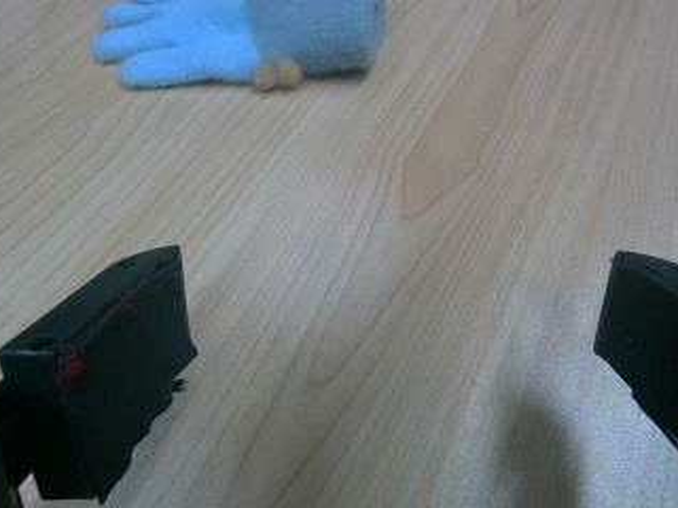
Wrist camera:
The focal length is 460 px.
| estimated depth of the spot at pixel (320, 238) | 142 millimeters |
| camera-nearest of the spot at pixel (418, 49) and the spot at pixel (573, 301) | the spot at pixel (573, 301) |
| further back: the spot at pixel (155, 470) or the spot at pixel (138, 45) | the spot at pixel (138, 45) |
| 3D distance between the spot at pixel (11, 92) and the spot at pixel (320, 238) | 160 millimeters |
